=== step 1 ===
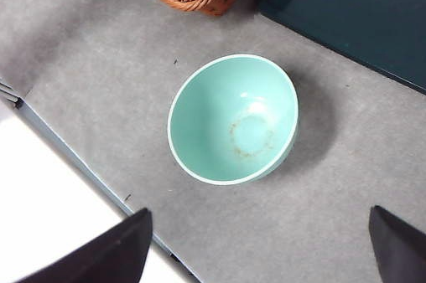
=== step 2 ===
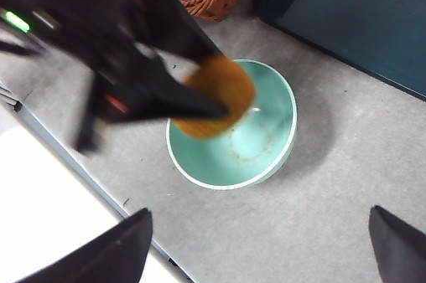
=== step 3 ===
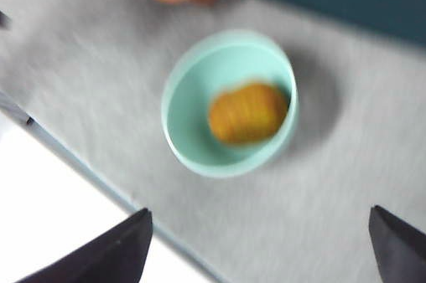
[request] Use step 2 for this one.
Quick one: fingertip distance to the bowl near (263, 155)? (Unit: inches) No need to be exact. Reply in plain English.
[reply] Roughly 9 inches.
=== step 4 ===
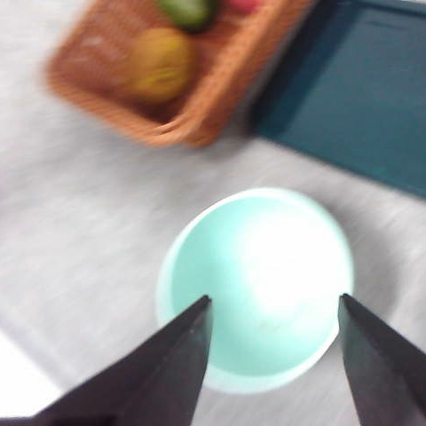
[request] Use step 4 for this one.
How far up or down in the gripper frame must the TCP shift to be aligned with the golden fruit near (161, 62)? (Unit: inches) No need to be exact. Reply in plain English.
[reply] Offset is 3 inches up.
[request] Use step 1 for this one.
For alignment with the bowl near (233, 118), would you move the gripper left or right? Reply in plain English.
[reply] From what I can see, left.
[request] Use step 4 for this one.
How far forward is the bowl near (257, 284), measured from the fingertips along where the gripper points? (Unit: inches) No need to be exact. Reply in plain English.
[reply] About 6 inches along the axis.
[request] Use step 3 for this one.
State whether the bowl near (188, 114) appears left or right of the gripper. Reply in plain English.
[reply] That's left.
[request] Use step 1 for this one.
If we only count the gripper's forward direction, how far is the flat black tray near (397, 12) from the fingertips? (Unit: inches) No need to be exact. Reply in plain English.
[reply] Close to 11 inches.
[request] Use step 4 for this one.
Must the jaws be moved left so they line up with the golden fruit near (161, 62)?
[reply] Yes
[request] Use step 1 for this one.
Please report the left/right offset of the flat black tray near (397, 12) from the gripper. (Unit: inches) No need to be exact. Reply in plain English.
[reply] Approximately 5 inches right.
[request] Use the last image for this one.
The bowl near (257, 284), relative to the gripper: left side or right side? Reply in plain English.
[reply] Easy: left.
